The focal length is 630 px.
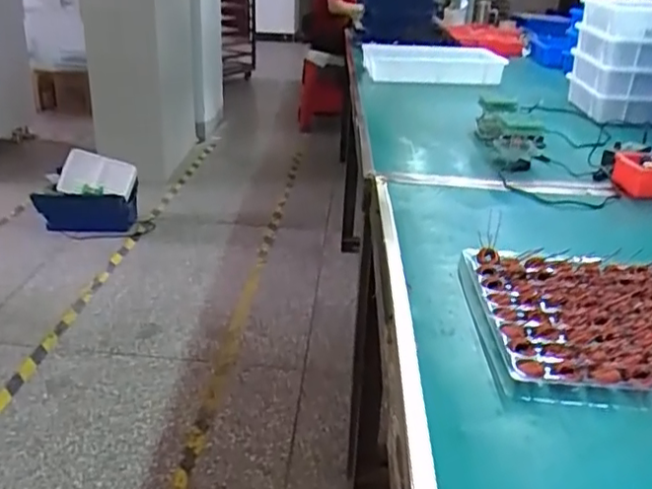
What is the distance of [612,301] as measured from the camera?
70.7 cm

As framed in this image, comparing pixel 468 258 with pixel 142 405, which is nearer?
pixel 468 258

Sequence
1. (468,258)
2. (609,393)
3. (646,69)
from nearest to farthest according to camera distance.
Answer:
(609,393), (468,258), (646,69)

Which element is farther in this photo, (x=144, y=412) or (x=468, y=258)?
(x=144, y=412)

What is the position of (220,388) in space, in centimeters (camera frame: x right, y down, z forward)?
(-27.9, 38.2, 167.4)

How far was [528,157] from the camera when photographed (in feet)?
4.015

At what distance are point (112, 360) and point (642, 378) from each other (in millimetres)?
1468

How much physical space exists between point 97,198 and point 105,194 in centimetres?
3.2

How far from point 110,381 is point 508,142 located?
119.3 cm

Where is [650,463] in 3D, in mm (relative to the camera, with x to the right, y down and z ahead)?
(257, 174, 507)

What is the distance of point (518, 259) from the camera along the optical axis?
0.792 metres

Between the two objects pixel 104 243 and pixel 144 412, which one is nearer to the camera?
pixel 144 412

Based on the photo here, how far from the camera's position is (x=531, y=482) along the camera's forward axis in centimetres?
48.2

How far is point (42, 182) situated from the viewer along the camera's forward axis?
7.991 feet

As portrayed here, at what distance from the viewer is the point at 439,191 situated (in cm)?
106.9

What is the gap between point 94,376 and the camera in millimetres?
1726

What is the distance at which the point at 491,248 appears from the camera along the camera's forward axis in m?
0.811

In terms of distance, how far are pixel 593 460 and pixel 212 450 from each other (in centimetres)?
115.9

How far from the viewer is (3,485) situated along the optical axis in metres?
1.360

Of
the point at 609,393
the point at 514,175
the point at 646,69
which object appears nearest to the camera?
the point at 609,393

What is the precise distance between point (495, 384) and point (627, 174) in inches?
27.19

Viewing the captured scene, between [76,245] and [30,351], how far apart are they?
0.715 m

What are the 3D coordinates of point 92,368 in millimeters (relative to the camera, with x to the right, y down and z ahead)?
(-642, 340, 1733)
